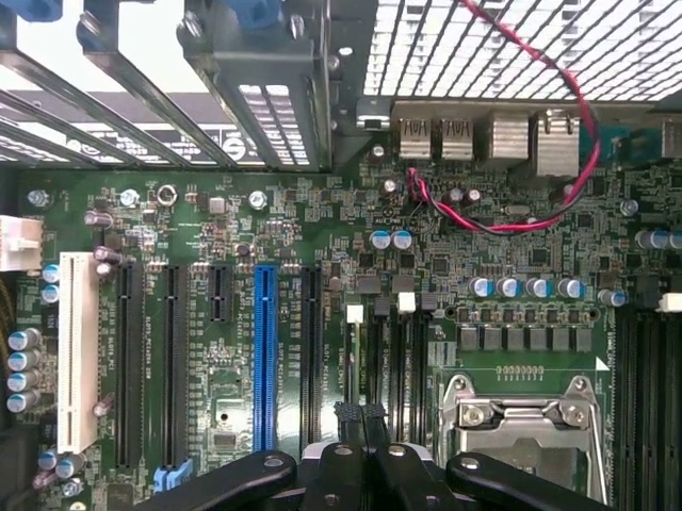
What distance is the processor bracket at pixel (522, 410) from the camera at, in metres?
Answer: 0.19 metres.
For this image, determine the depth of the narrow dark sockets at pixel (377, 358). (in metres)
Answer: 0.19 metres.
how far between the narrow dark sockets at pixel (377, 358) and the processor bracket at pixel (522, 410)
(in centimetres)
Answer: 7 centimetres.
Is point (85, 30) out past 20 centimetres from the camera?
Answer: No.
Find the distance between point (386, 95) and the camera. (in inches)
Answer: 6 inches.
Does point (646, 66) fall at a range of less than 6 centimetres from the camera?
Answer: No.
